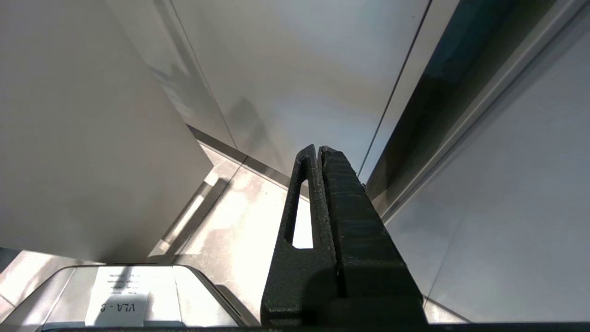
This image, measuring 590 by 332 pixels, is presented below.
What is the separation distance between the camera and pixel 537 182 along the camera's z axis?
23.0 cm

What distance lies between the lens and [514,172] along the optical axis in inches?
9.27

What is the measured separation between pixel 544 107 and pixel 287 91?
33.3cm

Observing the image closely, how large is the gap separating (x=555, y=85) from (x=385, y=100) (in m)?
0.218

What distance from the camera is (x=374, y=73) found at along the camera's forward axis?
13.56 inches

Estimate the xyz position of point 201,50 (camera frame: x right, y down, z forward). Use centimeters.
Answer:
(-15.6, -19.2, 48.1)

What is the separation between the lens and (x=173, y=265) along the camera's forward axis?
0.542m

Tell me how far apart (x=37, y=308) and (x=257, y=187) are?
53.7 centimetres

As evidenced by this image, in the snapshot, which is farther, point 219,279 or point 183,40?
point 219,279

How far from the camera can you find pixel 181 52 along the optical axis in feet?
1.706

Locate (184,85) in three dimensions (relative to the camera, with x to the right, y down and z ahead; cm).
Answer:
(-24.1, -17.8, 63.5)

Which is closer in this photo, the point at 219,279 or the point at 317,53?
the point at 317,53

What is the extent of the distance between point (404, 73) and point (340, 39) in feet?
0.262

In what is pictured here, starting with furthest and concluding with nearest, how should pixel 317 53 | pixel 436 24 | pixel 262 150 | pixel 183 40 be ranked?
pixel 262 150, pixel 183 40, pixel 317 53, pixel 436 24

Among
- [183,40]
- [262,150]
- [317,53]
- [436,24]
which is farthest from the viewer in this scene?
[262,150]

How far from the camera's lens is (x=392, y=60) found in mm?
319

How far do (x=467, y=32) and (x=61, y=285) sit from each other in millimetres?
719

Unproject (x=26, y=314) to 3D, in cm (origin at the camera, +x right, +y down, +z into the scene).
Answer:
(-47.4, 25.7, 51.3)

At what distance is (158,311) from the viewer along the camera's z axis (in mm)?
510

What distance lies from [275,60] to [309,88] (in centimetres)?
6.0

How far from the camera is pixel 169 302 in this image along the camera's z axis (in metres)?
0.517

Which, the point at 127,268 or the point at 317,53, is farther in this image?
the point at 127,268

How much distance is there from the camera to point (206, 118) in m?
0.743
